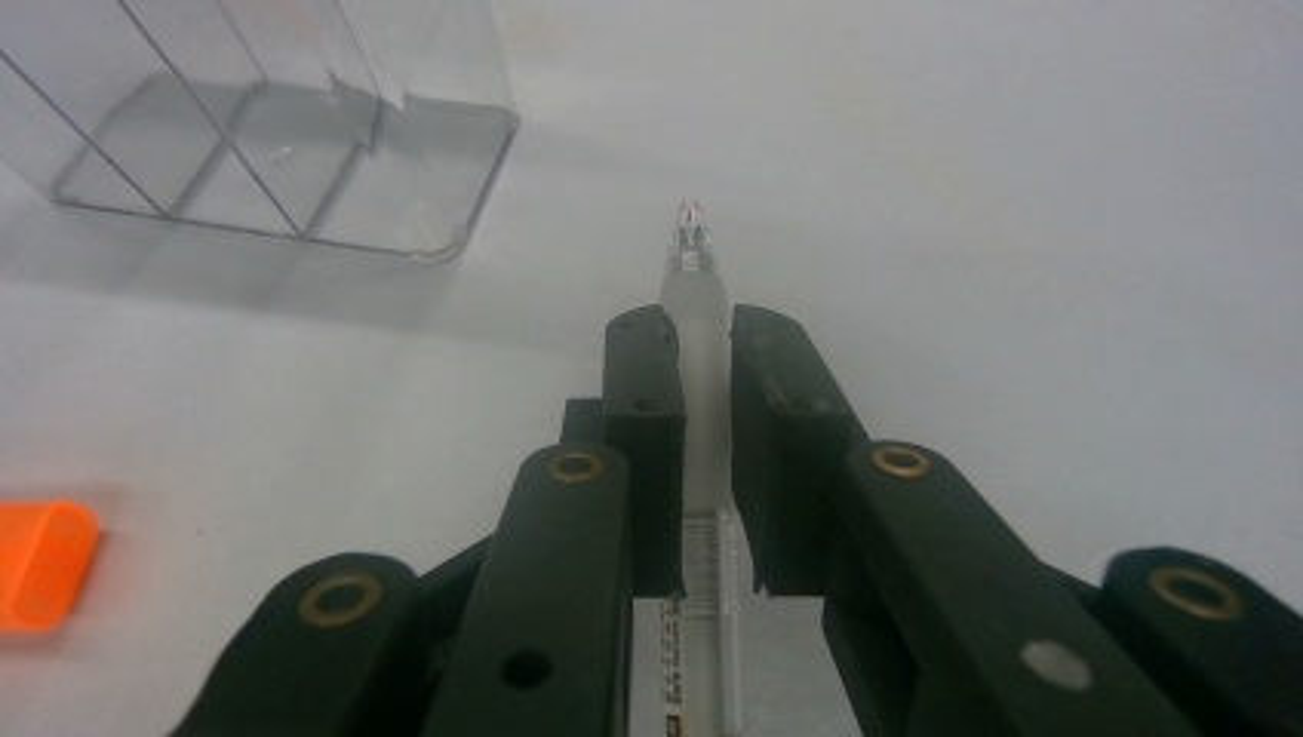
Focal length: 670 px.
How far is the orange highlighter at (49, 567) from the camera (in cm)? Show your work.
Actual size ≈ 2.4 cm
Edges: (49, 502), (49, 627)
Apparent size = 627 - 502 = 125 px
Depth = focal length * actual size / apparent size = 670 * 2.4 / 125 = 12.9 cm
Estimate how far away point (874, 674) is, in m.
0.068
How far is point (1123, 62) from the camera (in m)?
0.203
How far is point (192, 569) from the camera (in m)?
0.137
